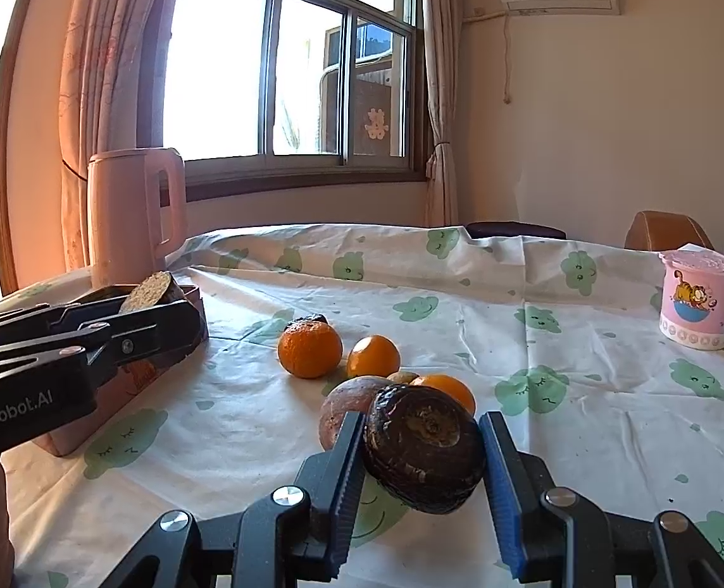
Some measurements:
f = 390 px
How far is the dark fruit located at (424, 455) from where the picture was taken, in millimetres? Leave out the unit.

94

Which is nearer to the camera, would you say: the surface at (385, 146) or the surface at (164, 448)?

surface at (164, 448)

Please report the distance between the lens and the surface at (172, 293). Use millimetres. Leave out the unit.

153

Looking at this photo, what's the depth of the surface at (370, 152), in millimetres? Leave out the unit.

2193

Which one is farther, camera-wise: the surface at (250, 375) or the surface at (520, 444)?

surface at (250, 375)

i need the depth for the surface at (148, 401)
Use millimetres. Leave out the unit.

240

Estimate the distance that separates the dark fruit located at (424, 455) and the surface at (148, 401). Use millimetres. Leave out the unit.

226

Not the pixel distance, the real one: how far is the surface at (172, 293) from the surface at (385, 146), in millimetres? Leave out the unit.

2377

